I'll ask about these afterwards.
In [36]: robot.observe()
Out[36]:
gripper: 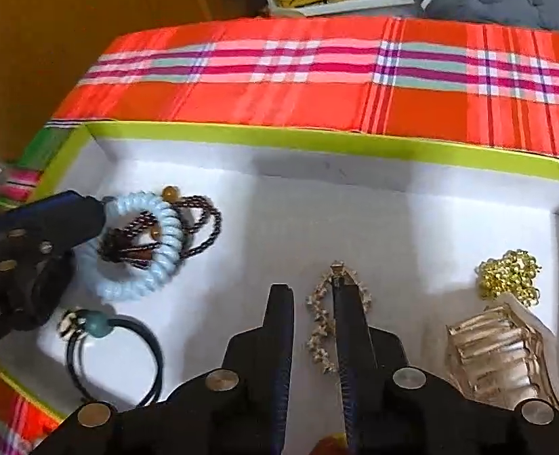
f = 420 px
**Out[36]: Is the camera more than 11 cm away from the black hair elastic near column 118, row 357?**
Yes

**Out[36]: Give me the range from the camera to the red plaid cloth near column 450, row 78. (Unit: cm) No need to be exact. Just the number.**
22

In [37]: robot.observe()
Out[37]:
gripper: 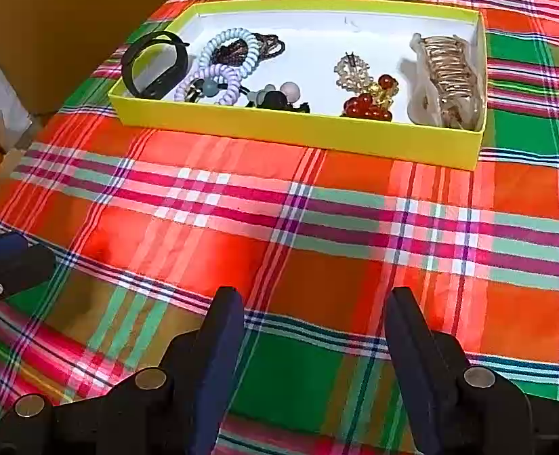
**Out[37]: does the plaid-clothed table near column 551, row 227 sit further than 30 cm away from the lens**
No

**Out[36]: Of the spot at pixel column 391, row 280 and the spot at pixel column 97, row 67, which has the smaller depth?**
spot at pixel column 391, row 280

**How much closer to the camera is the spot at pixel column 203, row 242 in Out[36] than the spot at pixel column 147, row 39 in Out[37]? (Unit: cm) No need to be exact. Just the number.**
10

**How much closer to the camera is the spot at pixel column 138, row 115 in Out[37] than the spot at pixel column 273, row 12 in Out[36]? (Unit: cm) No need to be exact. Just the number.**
48

